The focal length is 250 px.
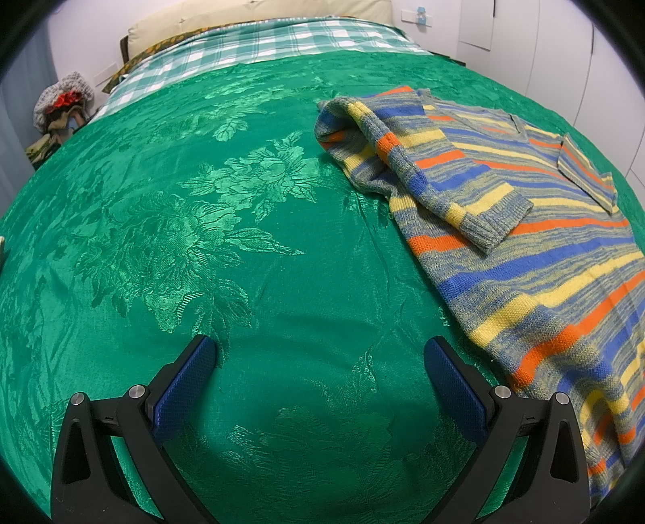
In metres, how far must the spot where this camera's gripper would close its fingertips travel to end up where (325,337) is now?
0.038

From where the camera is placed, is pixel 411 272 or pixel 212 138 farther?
pixel 212 138

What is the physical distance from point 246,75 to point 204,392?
0.601 metres

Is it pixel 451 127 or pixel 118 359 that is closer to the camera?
pixel 118 359

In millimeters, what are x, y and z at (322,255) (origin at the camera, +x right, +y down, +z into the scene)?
(2, -5, 117)

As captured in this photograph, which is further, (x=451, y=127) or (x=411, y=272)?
(x=451, y=127)

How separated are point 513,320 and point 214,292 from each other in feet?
0.449

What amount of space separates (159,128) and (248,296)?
31.2 cm

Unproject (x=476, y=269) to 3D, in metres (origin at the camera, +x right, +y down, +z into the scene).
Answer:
(0.076, 0.002, 0.103)

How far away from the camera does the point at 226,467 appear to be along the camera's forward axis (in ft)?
0.218

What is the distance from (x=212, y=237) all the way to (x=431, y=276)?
0.378ft

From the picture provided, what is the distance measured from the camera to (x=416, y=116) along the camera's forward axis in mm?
174

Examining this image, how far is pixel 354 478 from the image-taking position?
0.211 ft

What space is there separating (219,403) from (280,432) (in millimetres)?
26

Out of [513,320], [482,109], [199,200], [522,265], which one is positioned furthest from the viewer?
[482,109]

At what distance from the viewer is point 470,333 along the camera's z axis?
0.292 ft

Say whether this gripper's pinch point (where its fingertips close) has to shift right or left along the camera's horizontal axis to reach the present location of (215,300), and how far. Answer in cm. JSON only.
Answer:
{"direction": "left", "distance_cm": 4.6}

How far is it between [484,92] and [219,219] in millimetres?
584

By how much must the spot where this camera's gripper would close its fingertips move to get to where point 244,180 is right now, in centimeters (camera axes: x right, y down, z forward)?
(-5.0, -9.2, 2.6)

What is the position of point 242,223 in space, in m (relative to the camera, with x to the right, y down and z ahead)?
(-0.042, -0.024, 0.133)

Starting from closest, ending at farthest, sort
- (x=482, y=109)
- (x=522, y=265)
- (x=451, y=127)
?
(x=522, y=265) < (x=451, y=127) < (x=482, y=109)

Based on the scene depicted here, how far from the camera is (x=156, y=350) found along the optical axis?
0.296ft

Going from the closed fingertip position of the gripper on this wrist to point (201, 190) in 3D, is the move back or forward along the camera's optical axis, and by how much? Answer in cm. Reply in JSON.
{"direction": "forward", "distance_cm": 2.3}

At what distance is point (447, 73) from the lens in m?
0.440

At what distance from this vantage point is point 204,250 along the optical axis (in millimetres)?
123

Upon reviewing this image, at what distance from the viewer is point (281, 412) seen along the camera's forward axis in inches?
3.07

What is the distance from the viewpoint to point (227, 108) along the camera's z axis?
25.7cm
